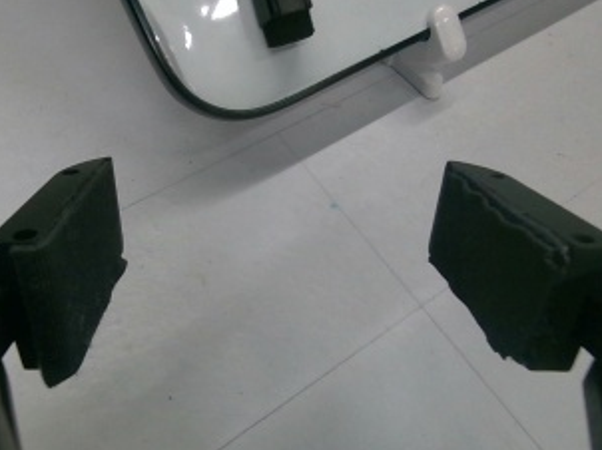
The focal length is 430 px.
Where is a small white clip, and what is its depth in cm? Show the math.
Position in the image: (417, 62)
Opposite edges: (409, 83), (461, 25)
Apparent size = √((461 - 409)² + (83 - 25)²) = 78 px
Physical size ≈ 3.3 cm
Depth = focal length × physical size / apparent size = 430 × 3.3 / 78 = 18.2 cm
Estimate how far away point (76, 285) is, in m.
0.080
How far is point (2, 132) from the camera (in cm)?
19.0
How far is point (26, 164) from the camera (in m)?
0.182
